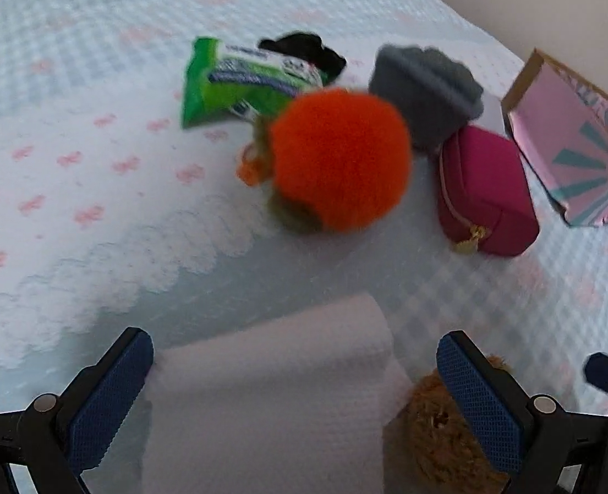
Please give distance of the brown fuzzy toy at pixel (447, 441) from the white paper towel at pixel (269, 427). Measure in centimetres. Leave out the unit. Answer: 7.4
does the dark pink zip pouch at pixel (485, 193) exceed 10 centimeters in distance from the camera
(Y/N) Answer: Y
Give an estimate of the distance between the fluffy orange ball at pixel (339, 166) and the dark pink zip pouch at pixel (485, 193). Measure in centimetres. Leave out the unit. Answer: 10.8
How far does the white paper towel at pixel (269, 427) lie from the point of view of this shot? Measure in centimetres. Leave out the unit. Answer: 12.0
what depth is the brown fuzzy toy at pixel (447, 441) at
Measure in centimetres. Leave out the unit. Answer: 11.5
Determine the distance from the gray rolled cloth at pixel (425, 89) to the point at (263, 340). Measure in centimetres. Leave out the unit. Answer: 18.4
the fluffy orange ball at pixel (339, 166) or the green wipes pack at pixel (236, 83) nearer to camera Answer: fluffy orange ball
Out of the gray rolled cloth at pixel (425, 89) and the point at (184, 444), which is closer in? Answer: point at (184, 444)
